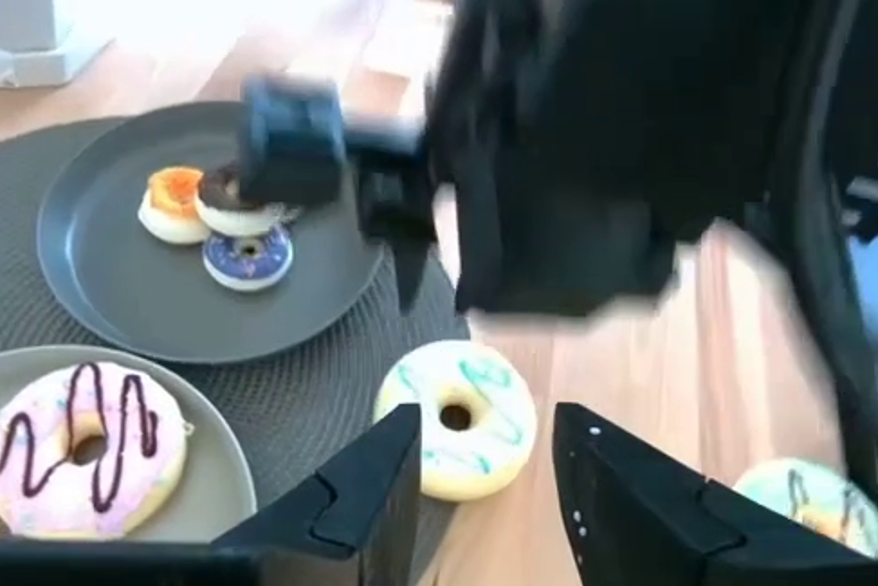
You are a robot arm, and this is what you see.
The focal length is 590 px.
Q1. Would you disagree or agree with calling it a mistake to say the blue sprinkled donut at <246, 260> is left of the gripper from the camera's view?
A1. disagree

Q2. Would it be a mistake to describe the pink donut at <62, 498> as being to the left of the blue sprinkled donut at <246, 260> in this photo?
A2. no

Q3. If this photo were mirrored horizontally, on which side of the pink donut at <62, 498> would the gripper appear, right or left?
A3. left

